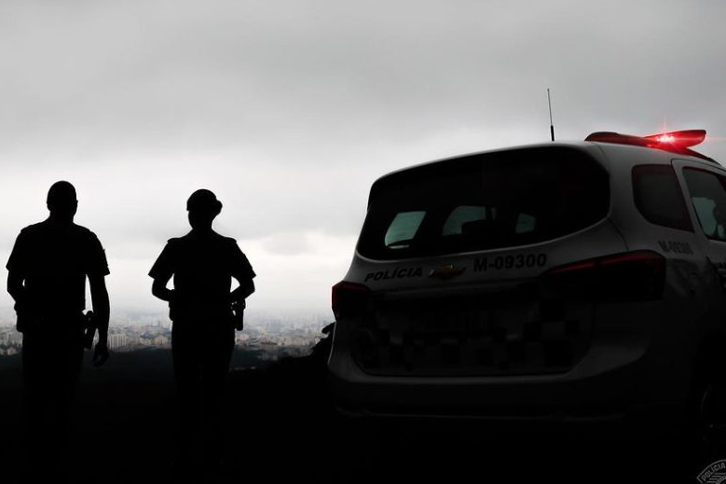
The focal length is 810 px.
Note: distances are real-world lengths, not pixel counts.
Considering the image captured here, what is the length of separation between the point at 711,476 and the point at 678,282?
112 centimetres

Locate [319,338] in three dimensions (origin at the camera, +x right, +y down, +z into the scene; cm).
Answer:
(-75, 165, 1405)

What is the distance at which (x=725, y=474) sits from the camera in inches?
167

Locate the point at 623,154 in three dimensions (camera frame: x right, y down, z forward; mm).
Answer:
(1300, -438, 4030)

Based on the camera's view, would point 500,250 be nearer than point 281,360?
Yes

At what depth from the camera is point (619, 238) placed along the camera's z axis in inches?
143

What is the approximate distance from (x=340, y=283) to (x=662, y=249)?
1728mm

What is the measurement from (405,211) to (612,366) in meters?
1.47

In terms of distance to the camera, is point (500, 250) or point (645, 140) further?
point (645, 140)

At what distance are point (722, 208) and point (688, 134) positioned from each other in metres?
0.68

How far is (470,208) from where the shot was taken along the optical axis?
440 cm

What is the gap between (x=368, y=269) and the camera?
4.44 metres

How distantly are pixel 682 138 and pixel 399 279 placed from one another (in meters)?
2.41

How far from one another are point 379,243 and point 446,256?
58cm

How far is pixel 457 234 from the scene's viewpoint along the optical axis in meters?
4.10

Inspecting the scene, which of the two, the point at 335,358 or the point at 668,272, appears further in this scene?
the point at 335,358

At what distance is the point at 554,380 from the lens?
358cm

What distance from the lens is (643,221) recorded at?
3.77 m

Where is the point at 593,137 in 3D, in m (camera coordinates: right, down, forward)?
(1.37, -0.62, 4.80)

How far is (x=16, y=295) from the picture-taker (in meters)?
4.98

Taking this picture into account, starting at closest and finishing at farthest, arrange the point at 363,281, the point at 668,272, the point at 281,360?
the point at 668,272, the point at 363,281, the point at 281,360

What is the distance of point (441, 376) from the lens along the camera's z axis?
393 cm

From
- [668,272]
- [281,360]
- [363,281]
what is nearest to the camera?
[668,272]
